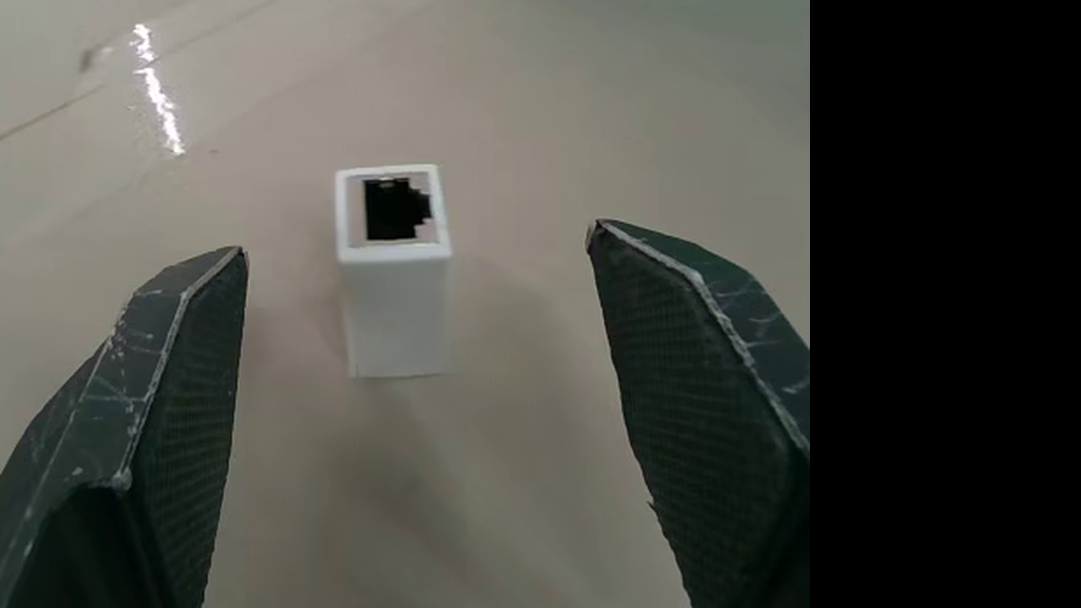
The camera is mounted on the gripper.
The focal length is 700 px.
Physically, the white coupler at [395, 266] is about 3.5 cm in length.
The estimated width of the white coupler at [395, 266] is 1.5 cm.
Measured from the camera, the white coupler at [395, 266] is 10.1 cm away.
